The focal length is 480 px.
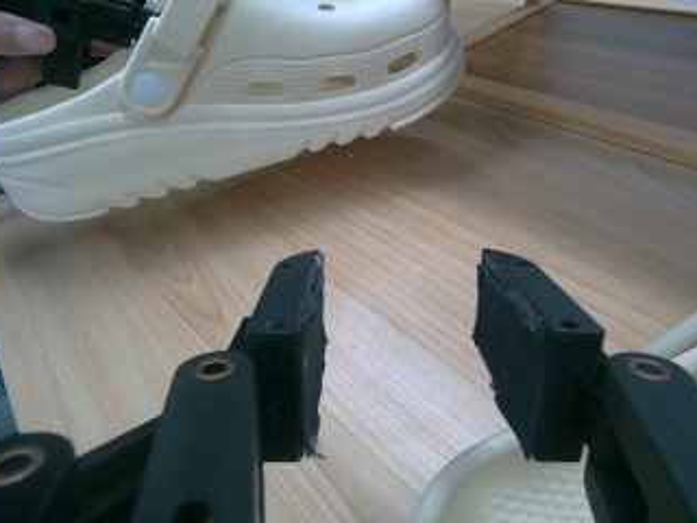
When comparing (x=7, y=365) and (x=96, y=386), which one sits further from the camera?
(x=7, y=365)

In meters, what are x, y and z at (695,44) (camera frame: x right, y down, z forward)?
(0.271, -0.169, 0.358)

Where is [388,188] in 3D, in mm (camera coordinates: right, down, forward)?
(26, -47, 302)

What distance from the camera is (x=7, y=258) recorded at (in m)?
0.327

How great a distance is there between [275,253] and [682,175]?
0.771 ft

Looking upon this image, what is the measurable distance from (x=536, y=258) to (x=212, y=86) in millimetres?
180

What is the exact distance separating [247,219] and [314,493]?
0.596 ft

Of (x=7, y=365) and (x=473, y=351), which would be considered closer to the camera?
(x=473, y=351)

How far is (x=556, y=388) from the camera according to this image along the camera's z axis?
2.90 inches

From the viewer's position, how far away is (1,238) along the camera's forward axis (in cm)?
34.7

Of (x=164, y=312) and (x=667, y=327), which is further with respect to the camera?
(x=164, y=312)

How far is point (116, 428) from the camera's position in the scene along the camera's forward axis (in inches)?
8.32

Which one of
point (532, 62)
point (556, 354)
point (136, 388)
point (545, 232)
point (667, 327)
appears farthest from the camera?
point (532, 62)

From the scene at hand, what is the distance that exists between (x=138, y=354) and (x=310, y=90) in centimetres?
15.9

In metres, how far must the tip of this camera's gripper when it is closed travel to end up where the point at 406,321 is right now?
0.114

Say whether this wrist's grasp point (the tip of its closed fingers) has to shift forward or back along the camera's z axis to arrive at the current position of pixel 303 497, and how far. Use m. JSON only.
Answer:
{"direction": "forward", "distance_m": 0.062}

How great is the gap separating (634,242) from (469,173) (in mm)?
105

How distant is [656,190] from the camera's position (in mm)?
255

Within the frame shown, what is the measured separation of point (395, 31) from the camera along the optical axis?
0.245m

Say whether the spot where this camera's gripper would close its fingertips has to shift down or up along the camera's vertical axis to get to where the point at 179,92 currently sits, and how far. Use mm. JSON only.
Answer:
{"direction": "up", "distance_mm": 85}

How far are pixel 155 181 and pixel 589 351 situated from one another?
0.225 meters

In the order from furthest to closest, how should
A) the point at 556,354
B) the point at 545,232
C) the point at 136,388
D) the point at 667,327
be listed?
the point at 545,232
the point at 136,388
the point at 667,327
the point at 556,354

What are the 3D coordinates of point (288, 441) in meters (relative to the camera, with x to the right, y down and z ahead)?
(-0.010, 0.029, 0.077)

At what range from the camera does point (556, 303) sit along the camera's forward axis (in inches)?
3.10

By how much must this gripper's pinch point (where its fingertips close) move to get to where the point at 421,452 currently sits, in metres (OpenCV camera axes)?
(0.016, 0.066, 0.066)

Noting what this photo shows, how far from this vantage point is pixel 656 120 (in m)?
0.297

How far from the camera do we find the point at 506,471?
0.123 meters
